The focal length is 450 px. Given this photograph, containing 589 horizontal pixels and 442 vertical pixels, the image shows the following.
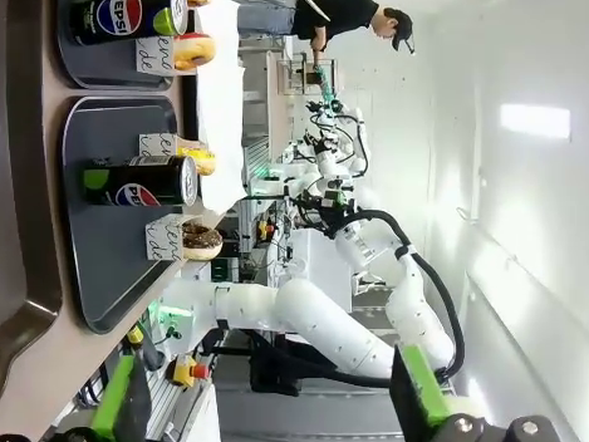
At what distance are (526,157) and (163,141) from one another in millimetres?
2841

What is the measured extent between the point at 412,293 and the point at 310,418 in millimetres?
2043

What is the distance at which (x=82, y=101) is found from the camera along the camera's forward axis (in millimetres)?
417

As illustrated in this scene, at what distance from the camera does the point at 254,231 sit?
9.483 ft

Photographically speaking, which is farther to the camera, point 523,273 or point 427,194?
point 427,194

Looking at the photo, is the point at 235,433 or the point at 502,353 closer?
the point at 235,433

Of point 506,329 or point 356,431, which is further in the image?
point 506,329

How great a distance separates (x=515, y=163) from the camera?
9.732 ft

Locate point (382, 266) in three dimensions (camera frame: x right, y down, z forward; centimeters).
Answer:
(25.9, 13.4, 130.9)

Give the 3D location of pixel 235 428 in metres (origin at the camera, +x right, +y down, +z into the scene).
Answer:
(-0.385, 1.392, 2.800)

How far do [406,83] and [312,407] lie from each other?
11.210 ft

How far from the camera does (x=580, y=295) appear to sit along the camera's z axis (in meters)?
2.106

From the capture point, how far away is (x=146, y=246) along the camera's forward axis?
0.623 metres

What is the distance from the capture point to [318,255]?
3078 millimetres

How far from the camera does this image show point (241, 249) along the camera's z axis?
2.852m

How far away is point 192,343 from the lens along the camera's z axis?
110.7cm

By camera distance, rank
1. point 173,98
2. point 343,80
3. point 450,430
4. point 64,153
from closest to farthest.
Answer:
point 450,430
point 64,153
point 173,98
point 343,80

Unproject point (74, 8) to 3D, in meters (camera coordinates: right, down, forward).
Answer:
(-0.216, -0.214, 0.381)

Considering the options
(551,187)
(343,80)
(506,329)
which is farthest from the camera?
(343,80)

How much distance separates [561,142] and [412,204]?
266.5cm

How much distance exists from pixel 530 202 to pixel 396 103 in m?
2.345

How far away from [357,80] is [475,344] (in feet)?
9.697

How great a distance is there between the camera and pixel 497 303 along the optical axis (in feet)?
10.602
